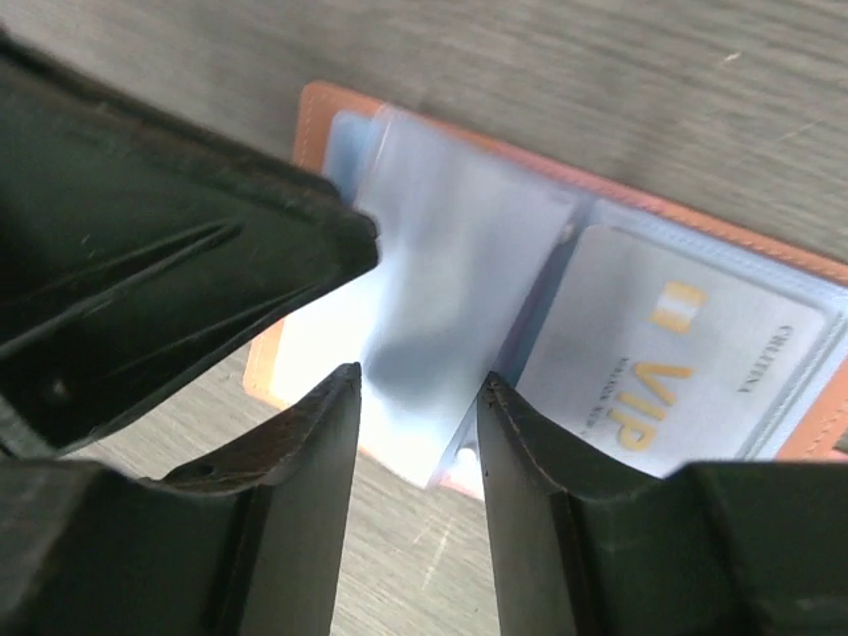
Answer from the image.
### Along the camera's axes (x forward, y left, z up), how many mm is the pale credit card from the gripper's fingertips in x, in y, and in z? Make each value positive if it lies on that axis's positive side of the fingertips.
(-17, -64, 7)

